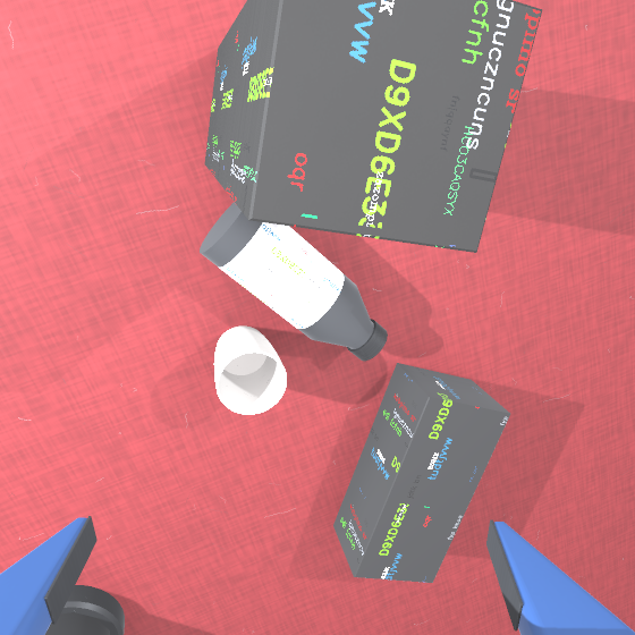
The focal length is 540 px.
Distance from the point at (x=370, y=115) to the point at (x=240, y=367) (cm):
29
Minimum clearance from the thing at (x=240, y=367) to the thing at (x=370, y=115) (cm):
11
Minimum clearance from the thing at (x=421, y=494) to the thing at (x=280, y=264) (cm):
4
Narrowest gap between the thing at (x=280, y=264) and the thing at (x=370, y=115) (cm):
1
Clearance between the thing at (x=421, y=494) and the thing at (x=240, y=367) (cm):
11
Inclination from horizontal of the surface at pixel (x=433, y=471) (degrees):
0
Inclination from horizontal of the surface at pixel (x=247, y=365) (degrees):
0
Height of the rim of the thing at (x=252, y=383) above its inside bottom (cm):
5
